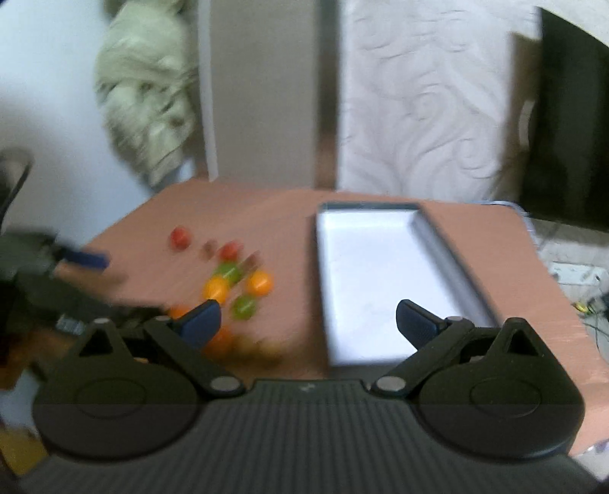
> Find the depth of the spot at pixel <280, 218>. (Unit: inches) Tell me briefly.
The camera sees the spot at pixel <280, 218> at a depth of 19.4 in.
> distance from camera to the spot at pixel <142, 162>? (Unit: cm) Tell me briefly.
Relative to the camera, the spot at pixel <142, 162> sits at a depth of 59.2 cm.
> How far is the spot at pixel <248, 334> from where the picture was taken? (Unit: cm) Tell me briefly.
Along the camera's viewing axis, the spot at pixel <248, 334> is 26.9 cm out.
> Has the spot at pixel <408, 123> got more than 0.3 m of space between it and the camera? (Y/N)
Y
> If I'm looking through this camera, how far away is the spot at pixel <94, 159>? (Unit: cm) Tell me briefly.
The camera sees the spot at pixel <94, 159> at a depth of 54.2 cm.
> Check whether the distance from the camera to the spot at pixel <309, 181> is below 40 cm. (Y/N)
N
